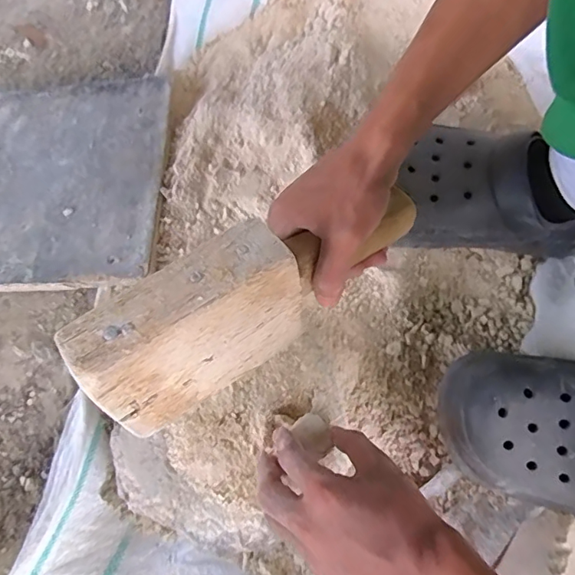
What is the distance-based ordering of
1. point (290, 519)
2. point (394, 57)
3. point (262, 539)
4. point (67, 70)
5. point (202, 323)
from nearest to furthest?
point (202, 323) < point (290, 519) < point (262, 539) < point (394, 57) < point (67, 70)

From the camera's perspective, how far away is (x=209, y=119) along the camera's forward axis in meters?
0.531

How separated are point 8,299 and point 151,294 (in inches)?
12.70

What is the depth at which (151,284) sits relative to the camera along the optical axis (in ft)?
0.968

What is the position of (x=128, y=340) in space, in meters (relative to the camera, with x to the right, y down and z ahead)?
(-0.088, 0.029, 0.276)

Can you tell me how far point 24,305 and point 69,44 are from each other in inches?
13.66

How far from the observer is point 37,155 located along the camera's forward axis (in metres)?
0.552

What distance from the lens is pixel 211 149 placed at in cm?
52.5

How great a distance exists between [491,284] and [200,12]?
48.1cm

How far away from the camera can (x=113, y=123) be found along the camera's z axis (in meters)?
0.554

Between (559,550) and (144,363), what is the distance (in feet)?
1.023

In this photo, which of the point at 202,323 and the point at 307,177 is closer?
the point at 202,323

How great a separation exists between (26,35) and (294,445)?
0.619 m

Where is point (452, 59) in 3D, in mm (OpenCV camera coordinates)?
(105, -145, 319)

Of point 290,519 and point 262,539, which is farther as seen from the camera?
point 262,539

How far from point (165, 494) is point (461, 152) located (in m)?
0.382

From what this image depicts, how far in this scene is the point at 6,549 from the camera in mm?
446

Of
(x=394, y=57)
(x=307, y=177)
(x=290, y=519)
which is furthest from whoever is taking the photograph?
(x=394, y=57)

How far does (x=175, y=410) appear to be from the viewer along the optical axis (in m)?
0.342

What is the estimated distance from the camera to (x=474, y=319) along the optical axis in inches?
19.14

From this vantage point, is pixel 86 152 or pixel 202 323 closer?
pixel 202 323

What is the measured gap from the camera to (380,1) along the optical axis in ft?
1.930

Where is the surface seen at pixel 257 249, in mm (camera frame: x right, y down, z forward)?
(-18, -23, 305)
